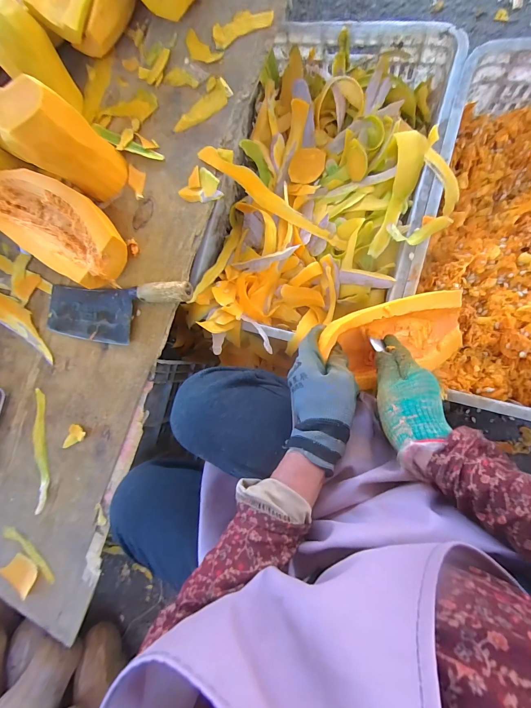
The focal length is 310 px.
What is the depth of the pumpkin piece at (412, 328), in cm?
40.1
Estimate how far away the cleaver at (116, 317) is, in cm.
46.5
